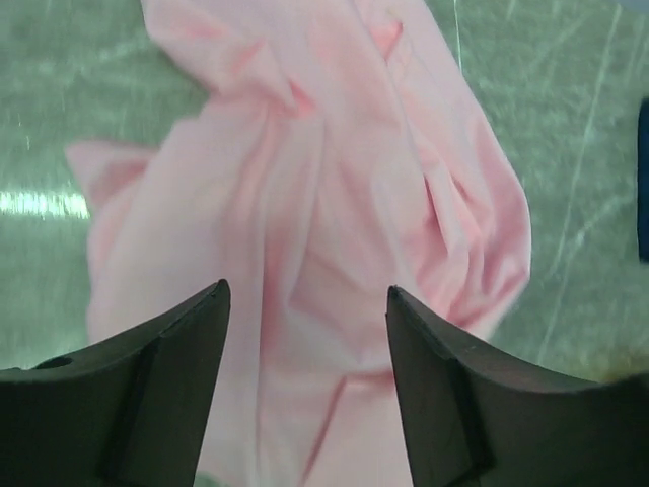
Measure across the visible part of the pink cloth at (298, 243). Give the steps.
True size ≈ 36.5 cm
Endpoints: (89, 243), (529, 243)
Size in the image = 529 - 89 = 440 px
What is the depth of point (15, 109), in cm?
24.1
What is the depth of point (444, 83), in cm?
34.4
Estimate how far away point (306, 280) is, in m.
0.295
